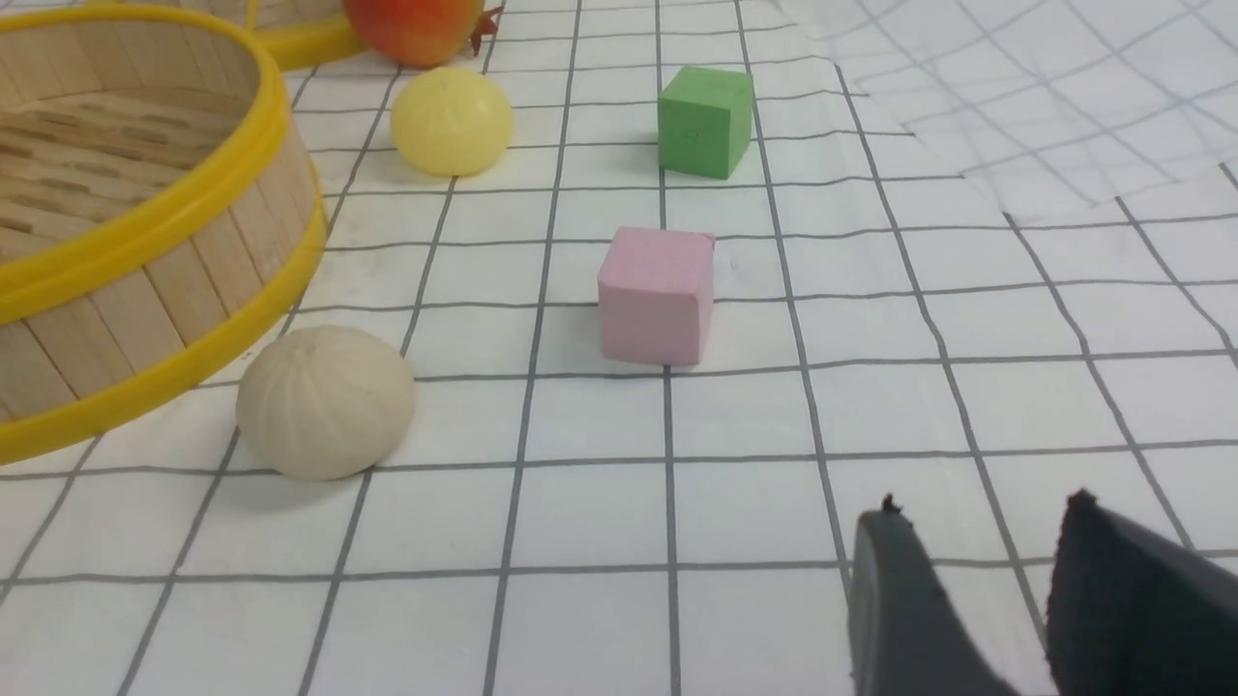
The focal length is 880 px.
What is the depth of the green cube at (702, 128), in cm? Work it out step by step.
True span ≈ 4.7 cm
Edges: (697, 175), (710, 68)
Apparent span = √((710 - 697)² + (175 - 68)²) = 108 px
Distance from the camera = focal length · true span / apparent span = 880 · 4.7 / 108 = 38.3 cm
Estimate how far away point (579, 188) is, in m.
0.391
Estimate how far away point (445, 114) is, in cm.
38.1
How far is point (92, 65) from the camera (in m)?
0.410
